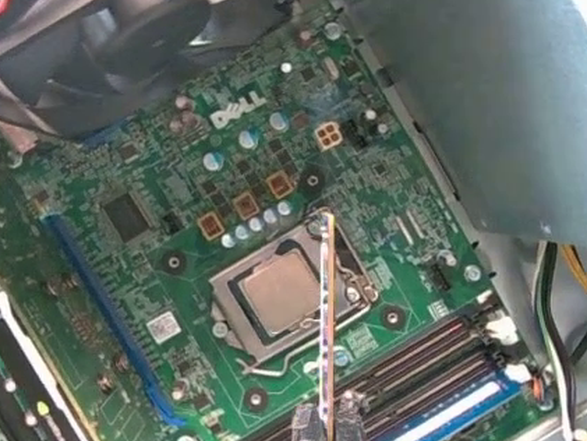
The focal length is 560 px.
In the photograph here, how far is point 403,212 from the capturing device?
26.2cm

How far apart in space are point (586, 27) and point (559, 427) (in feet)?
0.726

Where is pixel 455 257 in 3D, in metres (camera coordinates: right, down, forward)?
(0.077, 0.017, 0.262)

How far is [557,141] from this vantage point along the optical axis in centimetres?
15.9

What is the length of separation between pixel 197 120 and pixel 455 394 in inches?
6.80

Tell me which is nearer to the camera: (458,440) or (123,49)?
(123,49)

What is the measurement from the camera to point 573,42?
128 millimetres

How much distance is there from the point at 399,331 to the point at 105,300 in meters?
0.137

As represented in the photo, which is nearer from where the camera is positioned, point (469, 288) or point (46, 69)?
point (46, 69)

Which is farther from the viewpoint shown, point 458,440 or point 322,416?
point 458,440

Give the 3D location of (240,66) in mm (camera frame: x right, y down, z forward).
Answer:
(-25, -72, 257)

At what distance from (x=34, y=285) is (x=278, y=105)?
0.130 m

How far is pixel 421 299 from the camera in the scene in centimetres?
26.4

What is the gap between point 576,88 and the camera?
0.137 meters

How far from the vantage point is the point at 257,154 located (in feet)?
0.846

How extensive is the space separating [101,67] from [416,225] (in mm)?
160

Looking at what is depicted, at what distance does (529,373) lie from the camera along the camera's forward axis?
261 millimetres

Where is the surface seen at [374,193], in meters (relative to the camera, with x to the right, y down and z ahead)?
(0.038, -0.013, 0.261)

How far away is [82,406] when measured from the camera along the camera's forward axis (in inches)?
7.42

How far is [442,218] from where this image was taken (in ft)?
0.863

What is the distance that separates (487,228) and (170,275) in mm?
149
